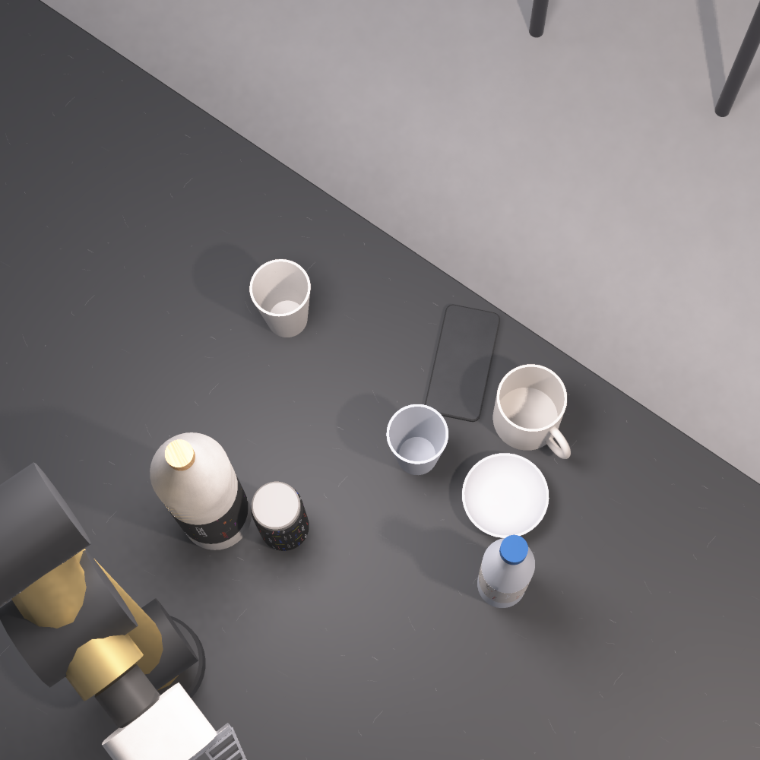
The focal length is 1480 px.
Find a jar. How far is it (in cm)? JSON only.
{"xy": [280, 516], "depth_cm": 170.9}
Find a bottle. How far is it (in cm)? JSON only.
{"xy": [201, 490], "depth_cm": 159.1}
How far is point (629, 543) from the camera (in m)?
1.82
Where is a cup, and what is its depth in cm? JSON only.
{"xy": [417, 438], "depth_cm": 186.3}
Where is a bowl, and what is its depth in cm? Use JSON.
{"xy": [505, 495], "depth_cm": 183.9}
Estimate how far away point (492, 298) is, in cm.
264.3
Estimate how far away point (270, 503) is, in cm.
171.3
